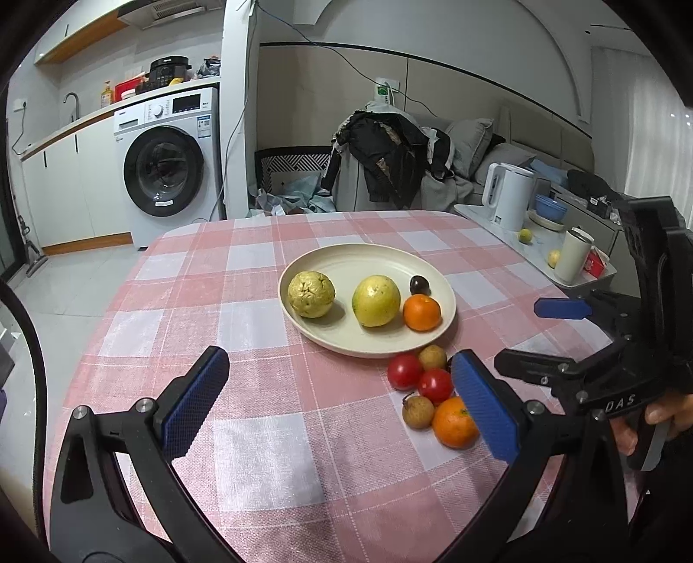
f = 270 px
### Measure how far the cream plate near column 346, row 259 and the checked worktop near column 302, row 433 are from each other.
approx. 240 mm

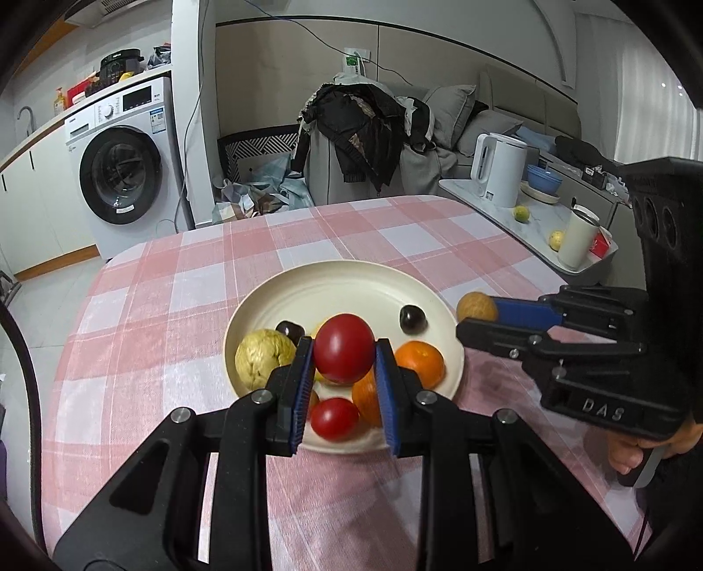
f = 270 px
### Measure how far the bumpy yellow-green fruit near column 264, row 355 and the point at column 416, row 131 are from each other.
approx. 1214 mm

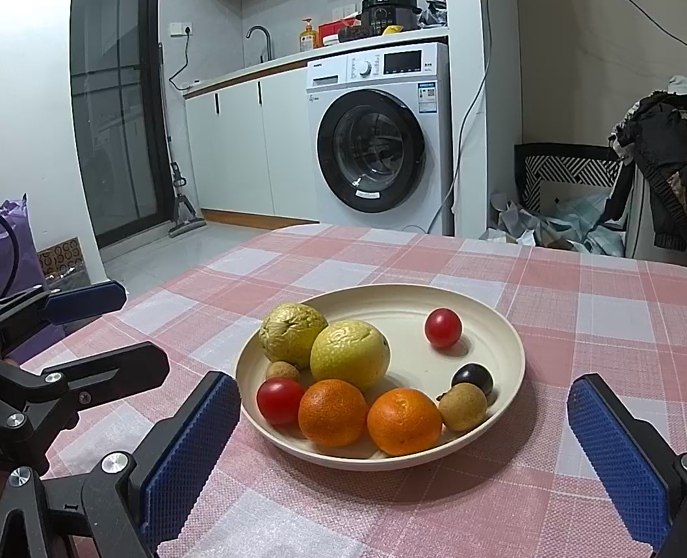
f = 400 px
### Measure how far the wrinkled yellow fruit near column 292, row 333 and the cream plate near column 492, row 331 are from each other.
approx. 147 mm

